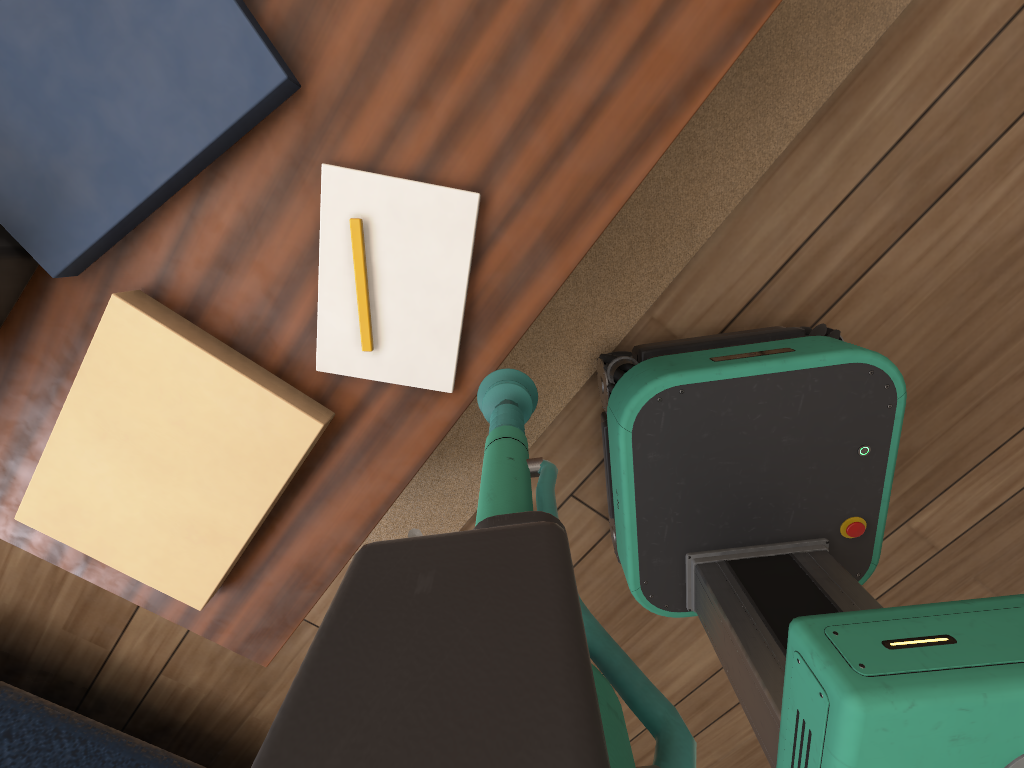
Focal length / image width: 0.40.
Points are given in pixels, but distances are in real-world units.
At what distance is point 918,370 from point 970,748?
948 millimetres

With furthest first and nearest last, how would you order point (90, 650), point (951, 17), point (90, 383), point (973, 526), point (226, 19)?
point (90, 650)
point (973, 526)
point (951, 17)
point (90, 383)
point (226, 19)

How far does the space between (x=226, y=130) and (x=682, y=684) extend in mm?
1677

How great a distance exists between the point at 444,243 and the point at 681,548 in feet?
2.376

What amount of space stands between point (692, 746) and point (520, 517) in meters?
0.059

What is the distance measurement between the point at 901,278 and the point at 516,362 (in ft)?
2.771

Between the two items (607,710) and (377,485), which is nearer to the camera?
(607,710)

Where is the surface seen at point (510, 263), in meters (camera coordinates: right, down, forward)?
(-0.002, -0.131, 0.467)

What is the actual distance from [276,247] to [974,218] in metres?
1.286

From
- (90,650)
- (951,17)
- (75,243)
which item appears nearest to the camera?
(75,243)

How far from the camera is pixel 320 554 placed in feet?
1.955

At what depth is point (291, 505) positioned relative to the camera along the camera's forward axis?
570 millimetres

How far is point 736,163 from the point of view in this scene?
2.740ft

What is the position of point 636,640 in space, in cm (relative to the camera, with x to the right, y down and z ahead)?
(36.6, 75.3, 125.8)

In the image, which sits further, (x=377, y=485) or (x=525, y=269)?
(x=377, y=485)

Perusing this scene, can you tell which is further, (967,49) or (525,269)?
(967,49)

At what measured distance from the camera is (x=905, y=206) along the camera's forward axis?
87.1 cm

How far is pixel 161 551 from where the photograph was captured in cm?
55.2

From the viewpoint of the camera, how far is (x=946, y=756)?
12.43 inches

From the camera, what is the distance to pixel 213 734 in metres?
1.400

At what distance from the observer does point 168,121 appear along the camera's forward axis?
40.0cm

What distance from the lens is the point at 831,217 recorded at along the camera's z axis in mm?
878

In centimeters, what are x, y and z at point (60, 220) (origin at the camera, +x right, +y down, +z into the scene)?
(-45.2, -16.4, 42.9)
